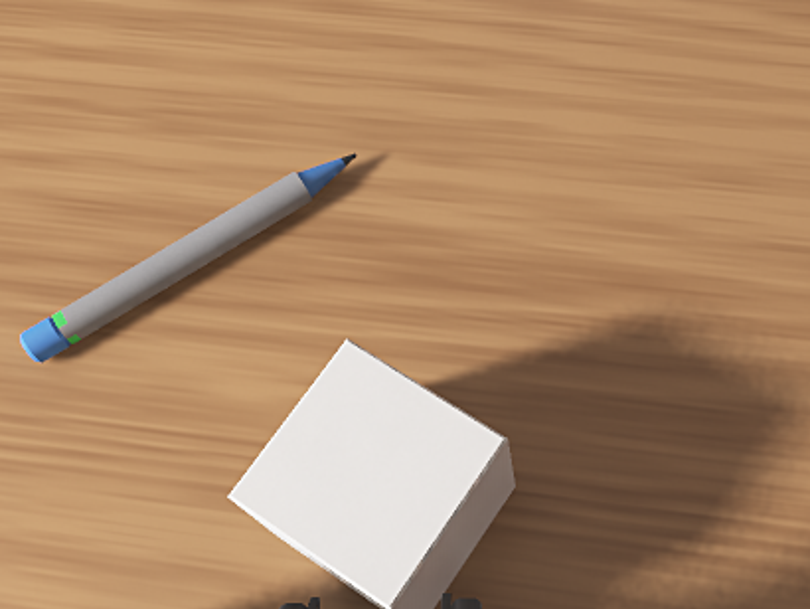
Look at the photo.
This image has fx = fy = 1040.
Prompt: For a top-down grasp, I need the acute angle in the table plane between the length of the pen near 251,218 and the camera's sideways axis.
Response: about 32°

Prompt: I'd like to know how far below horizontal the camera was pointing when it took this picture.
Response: about 65°

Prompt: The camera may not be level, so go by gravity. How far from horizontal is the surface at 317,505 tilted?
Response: about 0°

